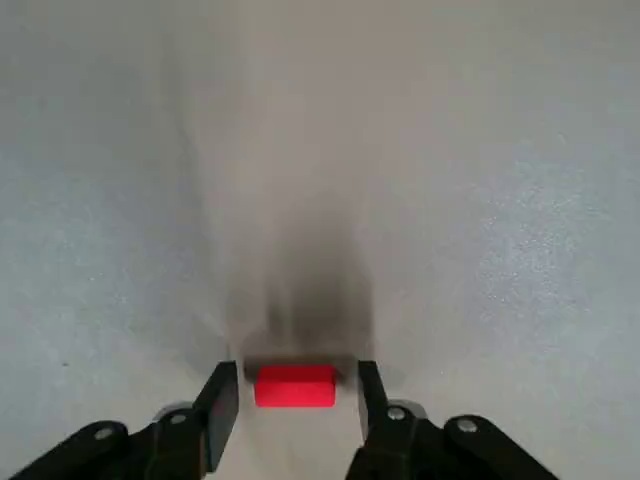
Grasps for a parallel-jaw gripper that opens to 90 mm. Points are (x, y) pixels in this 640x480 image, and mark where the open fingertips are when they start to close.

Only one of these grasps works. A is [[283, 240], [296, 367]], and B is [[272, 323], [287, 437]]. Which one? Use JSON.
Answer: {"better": "B", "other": "finger_hits_object"}

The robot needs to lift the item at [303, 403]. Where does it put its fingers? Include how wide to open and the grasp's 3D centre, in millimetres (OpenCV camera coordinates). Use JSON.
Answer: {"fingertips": [[295, 344], [298, 417]], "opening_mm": 34, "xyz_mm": [-10, 58, 159]}

